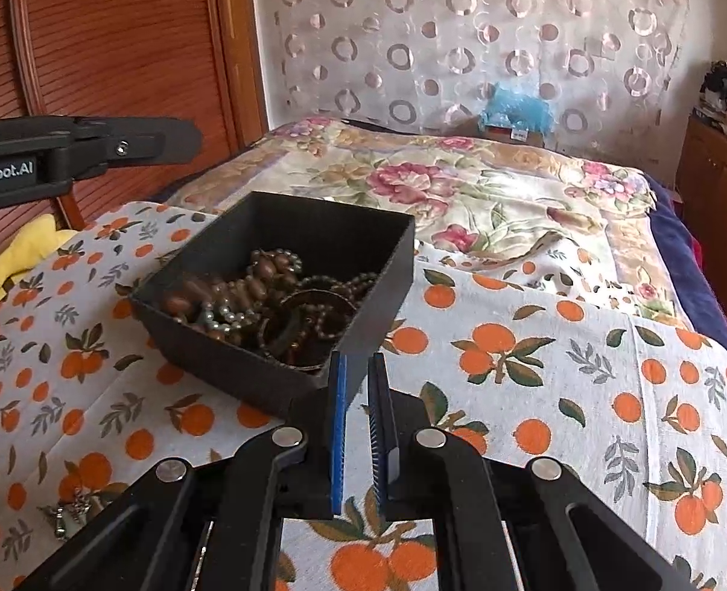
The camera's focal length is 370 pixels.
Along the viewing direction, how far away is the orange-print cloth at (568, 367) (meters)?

0.197 meters

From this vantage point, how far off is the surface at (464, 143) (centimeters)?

116.6 centimeters

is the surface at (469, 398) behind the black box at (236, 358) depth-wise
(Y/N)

Y

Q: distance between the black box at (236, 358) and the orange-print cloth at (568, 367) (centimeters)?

18.5 centimeters

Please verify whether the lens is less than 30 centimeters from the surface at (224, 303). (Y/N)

Y

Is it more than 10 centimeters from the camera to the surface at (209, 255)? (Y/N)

Y

